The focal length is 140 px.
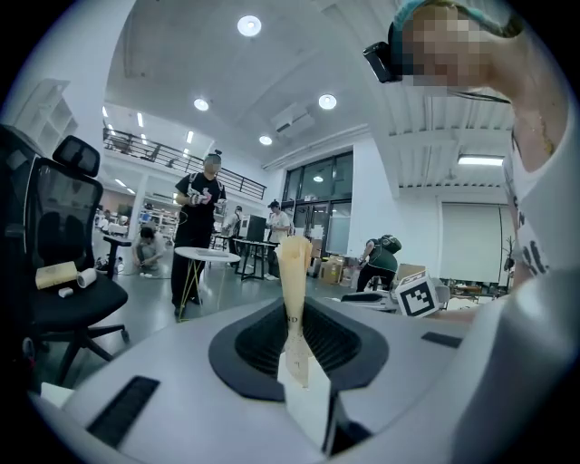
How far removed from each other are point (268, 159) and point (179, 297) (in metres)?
7.089

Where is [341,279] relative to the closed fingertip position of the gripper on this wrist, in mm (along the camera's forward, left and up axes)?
(3204, -1296, -1204)

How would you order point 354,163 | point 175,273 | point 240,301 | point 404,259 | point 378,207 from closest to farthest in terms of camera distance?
point 175,273, point 240,301, point 404,259, point 378,207, point 354,163

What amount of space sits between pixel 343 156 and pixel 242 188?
4438 mm

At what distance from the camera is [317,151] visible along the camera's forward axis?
4846 mm

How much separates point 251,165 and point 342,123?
4.415 meters

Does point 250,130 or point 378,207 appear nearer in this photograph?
point 378,207

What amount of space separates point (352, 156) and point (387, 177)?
104.33 inches

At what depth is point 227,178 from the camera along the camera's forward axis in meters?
5.477

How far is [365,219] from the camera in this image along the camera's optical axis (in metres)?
3.425

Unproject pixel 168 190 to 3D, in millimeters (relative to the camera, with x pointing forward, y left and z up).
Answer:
(4015, 4574, 1506)

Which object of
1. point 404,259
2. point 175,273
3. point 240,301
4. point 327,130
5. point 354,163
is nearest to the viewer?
point 175,273

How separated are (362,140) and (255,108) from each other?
3.940 m

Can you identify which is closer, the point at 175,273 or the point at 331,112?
the point at 175,273

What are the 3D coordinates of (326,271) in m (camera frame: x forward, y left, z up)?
(3.345, -0.915, -1.029)

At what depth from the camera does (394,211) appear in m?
2.954

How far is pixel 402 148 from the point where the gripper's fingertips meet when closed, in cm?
277.1

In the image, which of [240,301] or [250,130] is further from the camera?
[250,130]

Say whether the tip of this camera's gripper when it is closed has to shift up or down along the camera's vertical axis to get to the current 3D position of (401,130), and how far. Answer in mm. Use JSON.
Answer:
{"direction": "up", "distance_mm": 1477}

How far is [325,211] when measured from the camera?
15.401 feet

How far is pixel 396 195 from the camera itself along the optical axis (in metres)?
2.864

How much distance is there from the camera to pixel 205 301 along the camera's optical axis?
1.351 metres

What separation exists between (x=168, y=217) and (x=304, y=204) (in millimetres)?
5195

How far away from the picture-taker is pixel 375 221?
3.243 metres

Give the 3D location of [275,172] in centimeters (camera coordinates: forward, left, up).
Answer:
(647.2, 72.5, 289.5)

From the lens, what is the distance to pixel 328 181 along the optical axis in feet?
15.902

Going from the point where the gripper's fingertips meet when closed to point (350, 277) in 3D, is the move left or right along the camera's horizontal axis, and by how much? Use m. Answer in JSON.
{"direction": "right", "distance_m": 1.477}
